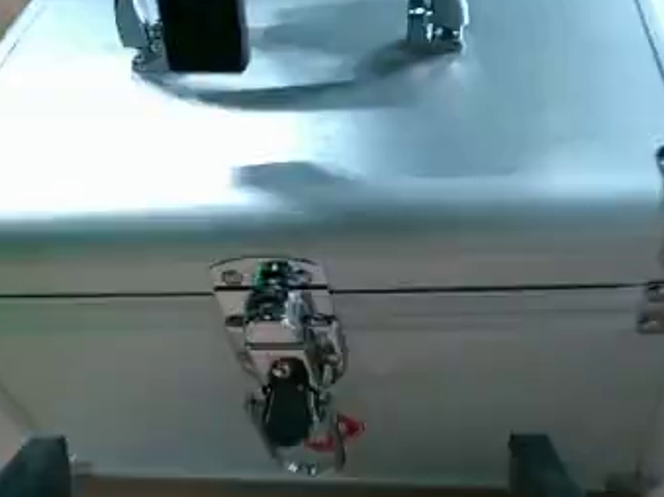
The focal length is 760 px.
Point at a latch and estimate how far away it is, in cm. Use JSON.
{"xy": [277, 306], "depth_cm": 20.8}
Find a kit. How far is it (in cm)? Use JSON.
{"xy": [363, 259], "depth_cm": 19.8}
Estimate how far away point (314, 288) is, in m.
0.207
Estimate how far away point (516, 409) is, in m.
0.242
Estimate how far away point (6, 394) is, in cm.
26.6
